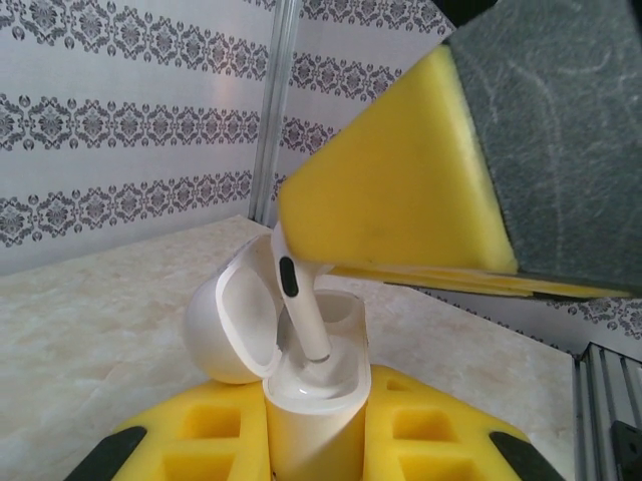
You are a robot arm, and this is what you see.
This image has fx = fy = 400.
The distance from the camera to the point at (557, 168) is 5.0 cm.
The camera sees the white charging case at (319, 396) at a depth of 7.4 cm.
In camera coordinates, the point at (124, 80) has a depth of 60.4 cm.
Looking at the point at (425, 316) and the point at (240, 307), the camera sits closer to the point at (240, 307).
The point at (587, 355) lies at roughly 65.6 cm from the camera.
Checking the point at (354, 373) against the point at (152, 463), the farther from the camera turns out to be the point at (354, 373).
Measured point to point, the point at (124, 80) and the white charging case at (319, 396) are 66.7 cm apart.
